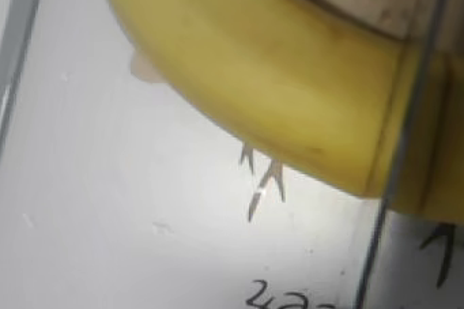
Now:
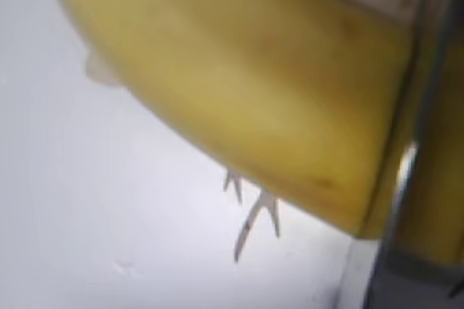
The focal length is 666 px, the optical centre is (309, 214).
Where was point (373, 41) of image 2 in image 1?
[353, 45]
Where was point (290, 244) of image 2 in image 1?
[293, 206]
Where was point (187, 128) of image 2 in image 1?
[213, 112]
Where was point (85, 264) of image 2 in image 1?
[128, 226]
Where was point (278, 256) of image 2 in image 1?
[283, 216]
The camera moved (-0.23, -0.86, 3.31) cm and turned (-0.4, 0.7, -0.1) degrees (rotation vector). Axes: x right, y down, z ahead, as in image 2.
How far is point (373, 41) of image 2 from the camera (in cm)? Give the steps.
Match in image 1: (353, 45)
Lens distortion: small
Without the rotation = (353, 45) rotated by (0.4, -0.7, 0.1) degrees = (345, 40)
Disparity in x = 345 - 373 = -28 px
Pixels from centre = 345 - 309 = 36 px
Depth = (focal length * move right - pixels from centre * move ahead) / disparity = (666 * (-0.23) - 36 * 3.31) / (-28) = (-153.18 - 119.16) / (-28) = -272.34 / (-28) = 9.7 cm
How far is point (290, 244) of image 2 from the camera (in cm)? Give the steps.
Match in image 1: (293, 206)
Lens distortion: small
Without the rotation = (293, 206) rotated by (0.4, -0.7, 0.1) degrees = (285, 201)
Disparity in y = 201 - 244 = -43 px
Pixels from centre = 201 - 214 = -13 px
Depth = (focal length * move down - pixels from centre * move ahead) / disparity = (666 * (-0.86) - (-13) * 3.31) / (-43) = (-572.76 - (-43.03)) / (-43) = -529.73 / (-43) = 12.3 cm
